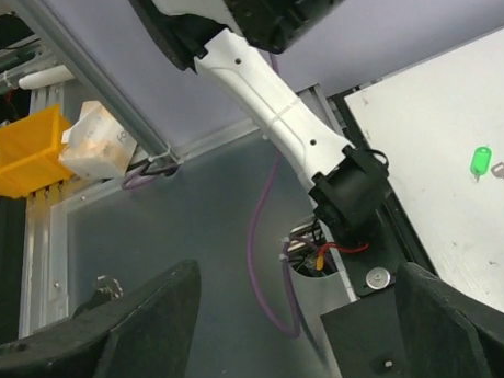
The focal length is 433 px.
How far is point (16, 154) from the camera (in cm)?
80.8
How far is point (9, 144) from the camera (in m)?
0.814
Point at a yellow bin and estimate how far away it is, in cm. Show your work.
Location: (28, 152)
Edges: (14, 123), (40, 188)
Span in the image = sqrt((40 - 14)^2 + (188 - 123)^2) = 70 px
Real span: about 13.8 cm
Distance = focal length * real span / span in the image = 433 * 13.8 / 70 = 85.4 cm
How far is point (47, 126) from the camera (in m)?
0.802
